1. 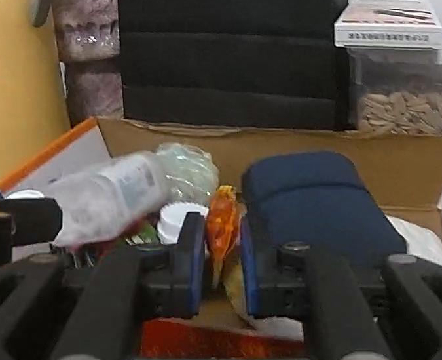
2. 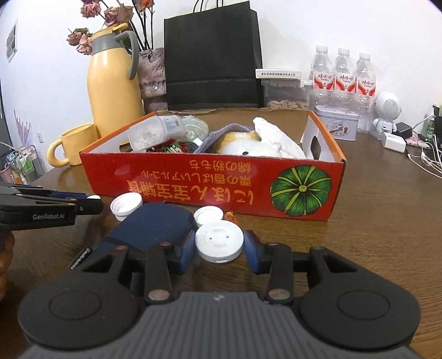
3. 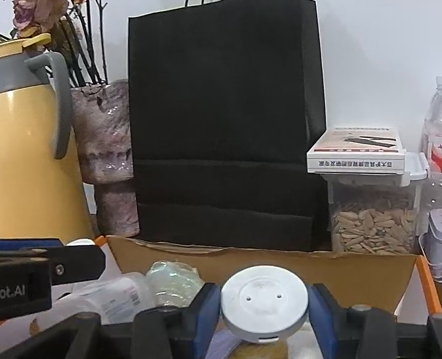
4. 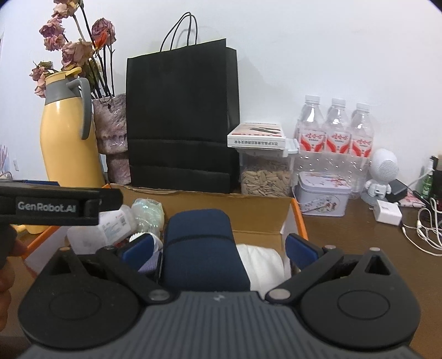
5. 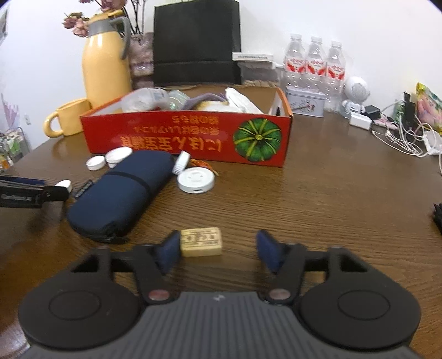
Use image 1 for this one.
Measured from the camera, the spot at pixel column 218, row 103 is 0.53m away.
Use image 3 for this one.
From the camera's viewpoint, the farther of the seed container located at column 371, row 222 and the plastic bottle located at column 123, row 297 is the seed container.
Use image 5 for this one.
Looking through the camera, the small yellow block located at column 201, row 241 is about 0.16m away.
